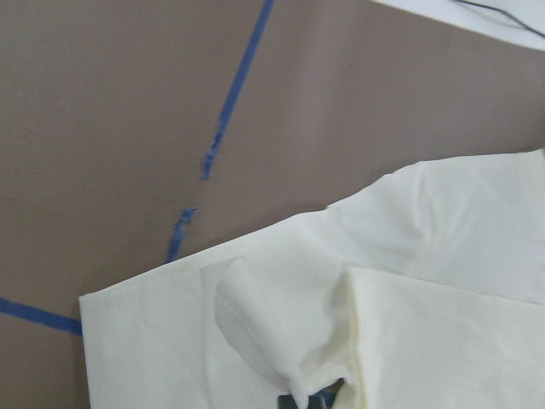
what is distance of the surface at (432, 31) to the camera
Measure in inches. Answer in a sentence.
I'd estimate 17.3 in.
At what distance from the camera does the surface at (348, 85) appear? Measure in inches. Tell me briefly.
Close to 15.9 in.
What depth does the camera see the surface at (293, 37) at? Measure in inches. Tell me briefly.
16.4 in, roughly.
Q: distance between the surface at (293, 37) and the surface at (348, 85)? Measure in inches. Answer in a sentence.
It comes to 3.1 in.
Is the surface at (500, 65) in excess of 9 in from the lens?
Yep
